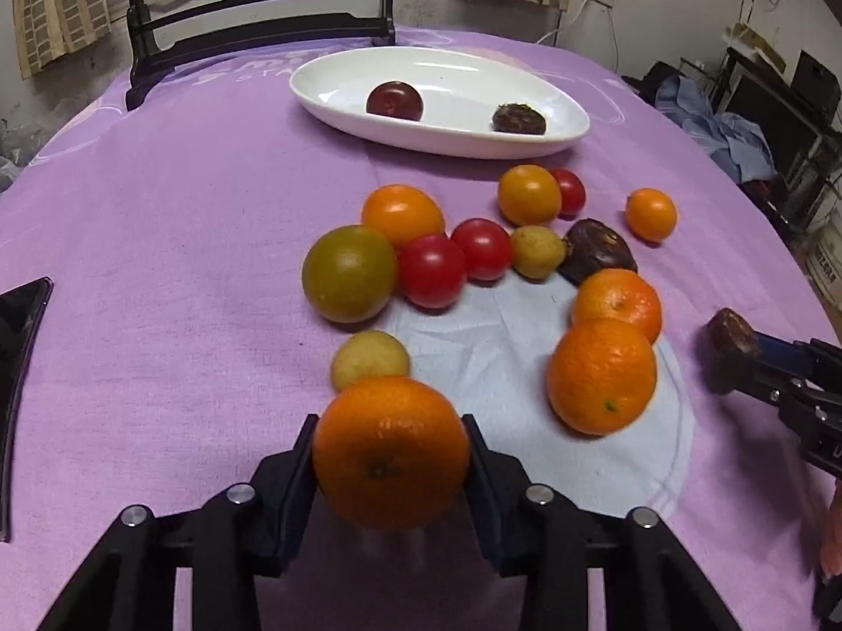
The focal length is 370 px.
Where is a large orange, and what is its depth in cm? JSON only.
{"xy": [392, 449], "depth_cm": 8.8}
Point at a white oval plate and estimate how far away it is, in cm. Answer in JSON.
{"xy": [461, 89], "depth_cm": 30.9}
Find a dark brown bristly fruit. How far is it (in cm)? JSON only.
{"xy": [511, 118], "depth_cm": 22.9}
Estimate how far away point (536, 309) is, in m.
0.163
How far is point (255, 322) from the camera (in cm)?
14.9
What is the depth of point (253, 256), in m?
0.170
